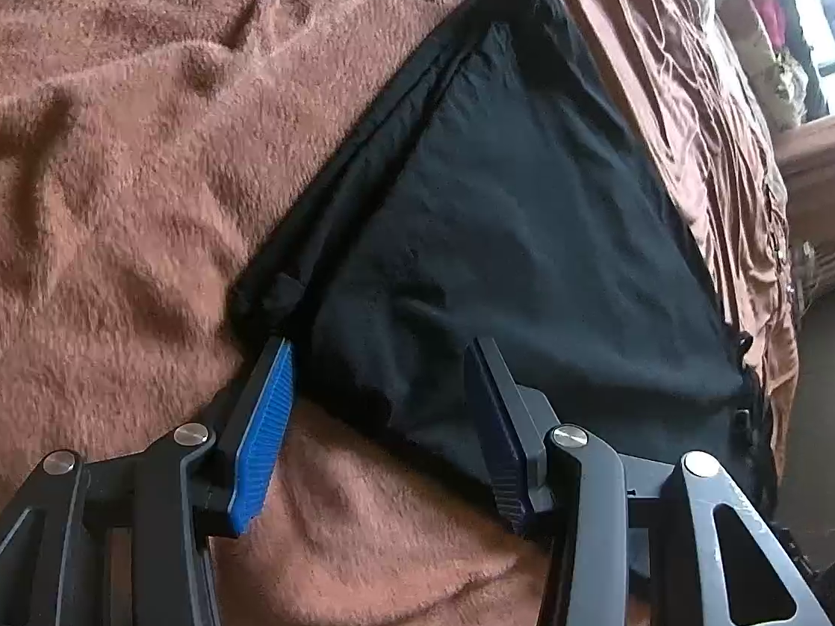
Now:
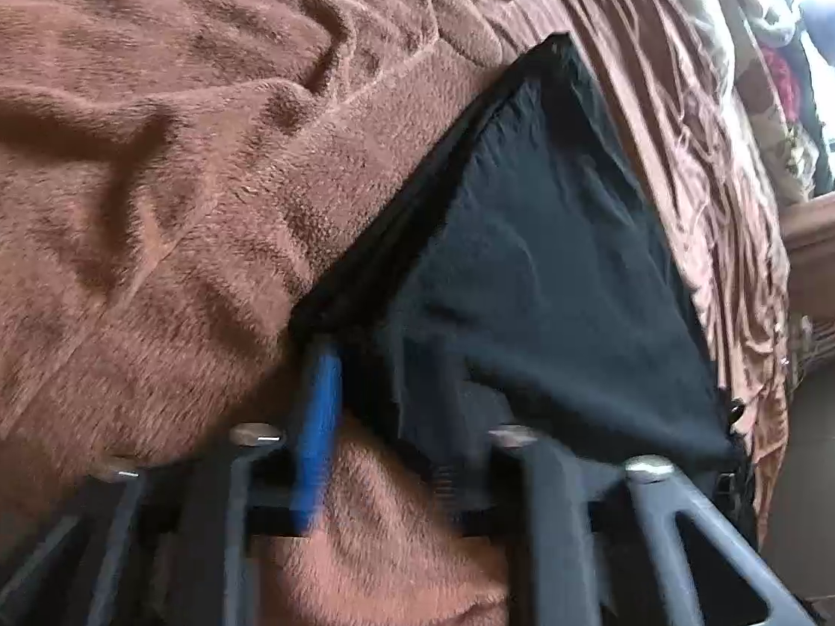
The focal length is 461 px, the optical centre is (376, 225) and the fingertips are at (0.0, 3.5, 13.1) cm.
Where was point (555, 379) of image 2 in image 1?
[546, 333]
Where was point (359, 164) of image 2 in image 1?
[292, 119]
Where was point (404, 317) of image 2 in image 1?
[362, 282]
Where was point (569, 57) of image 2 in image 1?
out of view
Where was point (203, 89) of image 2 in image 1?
[109, 64]
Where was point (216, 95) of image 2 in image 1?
[119, 68]
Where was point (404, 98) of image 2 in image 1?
[342, 43]
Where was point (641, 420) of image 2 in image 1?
[645, 367]
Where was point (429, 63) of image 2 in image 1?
[371, 5]
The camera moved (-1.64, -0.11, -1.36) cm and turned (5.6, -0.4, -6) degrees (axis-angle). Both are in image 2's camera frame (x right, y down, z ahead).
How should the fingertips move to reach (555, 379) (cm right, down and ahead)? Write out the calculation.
Same point in image 1: (546, 333)
Lens distortion: too large to triangulate
Estimated depth ~ 18.3 cm
Right of the camera ~ 7.8 cm
Down from the camera ~ 6.7 cm
Offset = (right, down, depth) - fingertips = (7.8, 6.7, 18.3) - (0.0, 3.5, 13.1) = (7.8, 3.2, 5.2) cm
Between the fingers? no
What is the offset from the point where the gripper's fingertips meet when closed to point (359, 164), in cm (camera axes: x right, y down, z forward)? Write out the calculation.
Same point in image 1: (292, 119)
Lens distortion: small
Without the rotation = (292, 119) rotated by (-5.6, 0.4, 6) degrees = (306, 158)
Disparity in x = 306 - 359 = -53 px
Pixels from centre = 306 - 376 = -70 px
Depth = (focal length * move right - pixels from centre * move ahead) / disparity = (461 * (-1.64) - (-70) * (-1.36)) / (-53) = (-756.04 - 95.2) / (-53) = -851.24 / (-53) = 16.1 cm
Right of the camera = (x - centre x) * depth / focal length = (359 - 376) * 16.1 / 461 = -0.6 cm
Down from the camera = (y - centre y) * depth / focal length = (164 - 225) * 16.1 / 461 = -2.1 cm
Offset = (right, down, depth) - fingertips = (-0.6, -2.1, 16.1) - (0.0, 3.5, 13.1) = (-0.6, -5.6, 3.0) cm
Between the fingers? no
